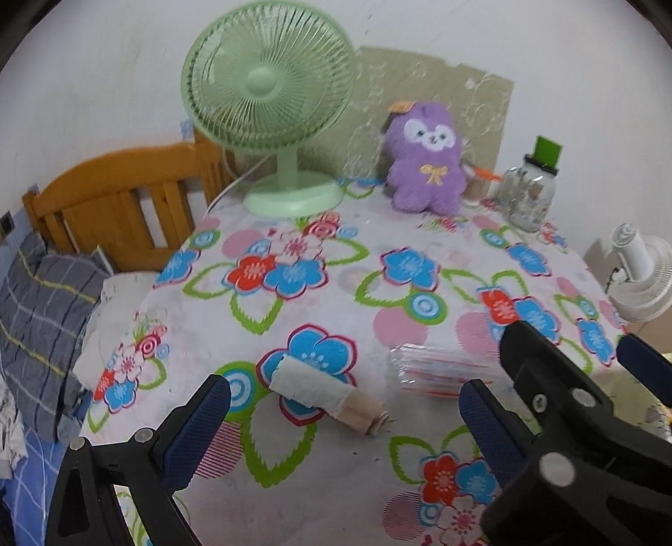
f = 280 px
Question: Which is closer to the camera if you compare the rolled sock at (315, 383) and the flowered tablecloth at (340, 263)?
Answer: Going with the rolled sock.

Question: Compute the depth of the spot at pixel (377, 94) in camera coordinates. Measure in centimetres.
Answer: 44.7 centimetres from the camera.

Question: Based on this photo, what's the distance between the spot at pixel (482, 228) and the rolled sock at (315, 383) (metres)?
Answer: 0.391 metres or so.

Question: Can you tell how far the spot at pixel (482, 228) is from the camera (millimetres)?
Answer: Depth: 428 millimetres.

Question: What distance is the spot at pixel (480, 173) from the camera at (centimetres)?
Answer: Somewhere near 43.9 centimetres.

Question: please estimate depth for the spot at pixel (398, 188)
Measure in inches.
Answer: Close to 17.4 inches.

